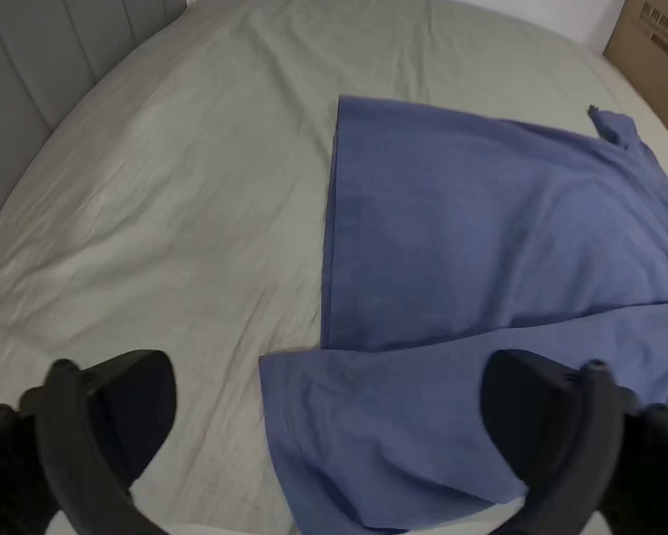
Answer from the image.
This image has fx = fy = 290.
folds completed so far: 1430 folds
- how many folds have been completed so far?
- 1430 folds have been completed so far.
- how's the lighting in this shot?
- Dim but usable, fairly soft light.
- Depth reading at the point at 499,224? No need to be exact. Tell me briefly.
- Estimated at 219 mm.
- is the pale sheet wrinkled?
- Yes, it has visible creases.
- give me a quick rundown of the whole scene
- A blue cloth item lies partly folded on a bed with a pale, wrinkled sheet. Two black gripper parts show at the lower left and lower right. There's a grey padded panel at the upper left and part of a cardboard box at the upper right.
